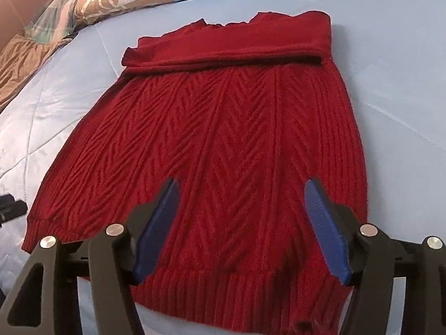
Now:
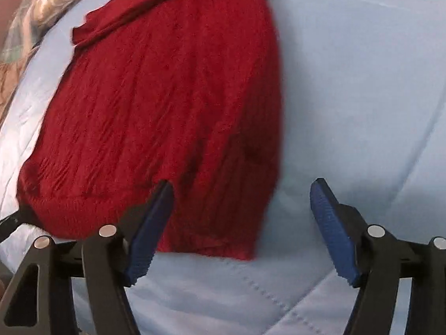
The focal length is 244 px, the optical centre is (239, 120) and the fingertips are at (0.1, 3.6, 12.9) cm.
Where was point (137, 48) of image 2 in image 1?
[207, 110]
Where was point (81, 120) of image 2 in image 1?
[128, 160]
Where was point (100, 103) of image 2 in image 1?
[157, 154]
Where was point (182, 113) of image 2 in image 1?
[271, 211]
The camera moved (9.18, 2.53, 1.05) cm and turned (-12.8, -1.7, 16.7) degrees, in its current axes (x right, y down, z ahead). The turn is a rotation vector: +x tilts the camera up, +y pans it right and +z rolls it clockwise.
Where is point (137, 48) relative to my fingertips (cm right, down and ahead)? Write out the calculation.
Match in image 1: (207, 110)
Lens distortion: too large to triangulate
Depth by eye ≈ 29.1 cm
Right of the camera ≈ -13.4 cm
Down from the camera ≈ -9.5 cm
From the fingertips = (right, down, depth) − fingertips = (-13.4, -9.5, 29.1) − (0.1, 3.6, 12.9) = (-13.5, -13.1, 16.2) cm
Between the fingers? no
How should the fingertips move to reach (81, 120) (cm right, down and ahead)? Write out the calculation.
Match in image 1: (128, 160)
Lens distortion: too large to triangulate
Depth by eye ≈ 27.0 cm
Right of the camera ≈ -20.7 cm
Down from the camera ≈ 0.0 cm
From the fingertips = (right, down, depth) − fingertips = (-20.7, 0.0, 27.0) − (0.1, 3.6, 12.9) = (-20.8, -3.6, 14.1) cm
Between the fingers? no
